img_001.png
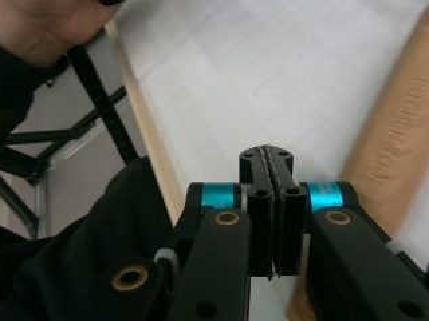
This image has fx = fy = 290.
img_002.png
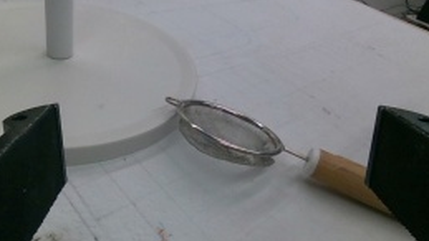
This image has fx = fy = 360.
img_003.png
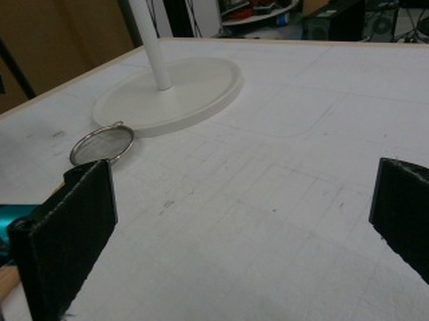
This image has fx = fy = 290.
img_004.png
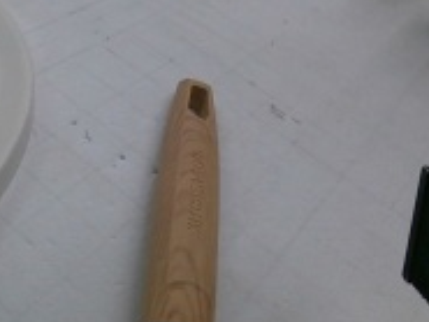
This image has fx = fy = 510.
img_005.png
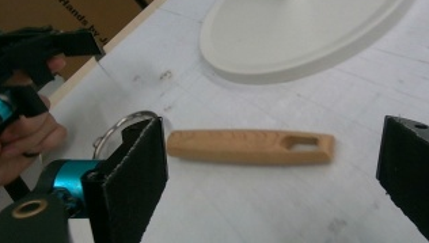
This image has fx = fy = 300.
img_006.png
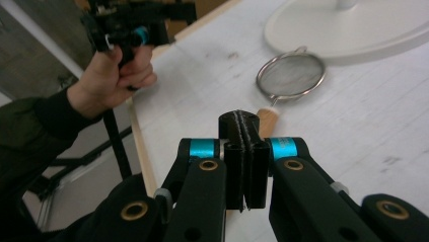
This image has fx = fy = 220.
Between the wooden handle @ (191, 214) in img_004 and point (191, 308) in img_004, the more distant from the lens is the wooden handle @ (191, 214) in img_004.
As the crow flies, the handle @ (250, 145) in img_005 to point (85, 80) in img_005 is 13.3 in.
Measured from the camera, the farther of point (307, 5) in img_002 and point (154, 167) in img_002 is point (307, 5) in img_002.
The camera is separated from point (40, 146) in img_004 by 7.3 in.
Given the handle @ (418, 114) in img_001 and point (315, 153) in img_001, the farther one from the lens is point (315, 153) in img_001.
